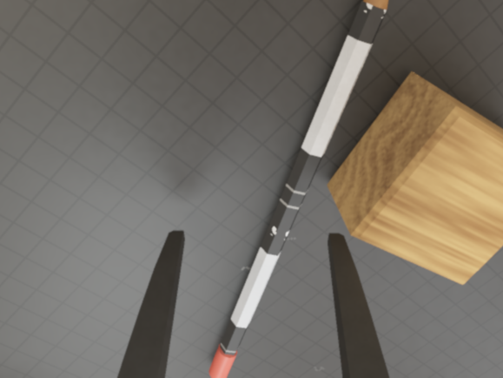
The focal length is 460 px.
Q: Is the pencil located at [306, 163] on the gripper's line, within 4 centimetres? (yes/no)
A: Yes
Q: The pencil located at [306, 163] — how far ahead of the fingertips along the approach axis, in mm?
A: 13 millimetres
